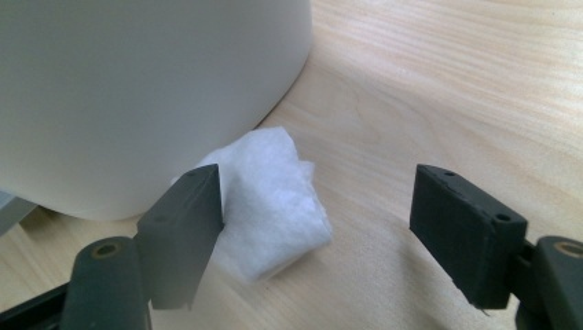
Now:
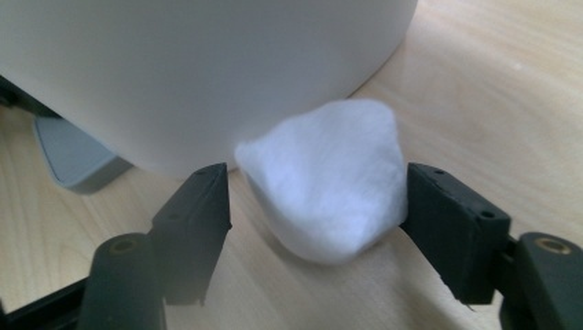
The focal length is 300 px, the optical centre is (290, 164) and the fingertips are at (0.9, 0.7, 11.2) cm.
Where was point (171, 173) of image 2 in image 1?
[109, 215]
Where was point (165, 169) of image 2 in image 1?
[102, 212]
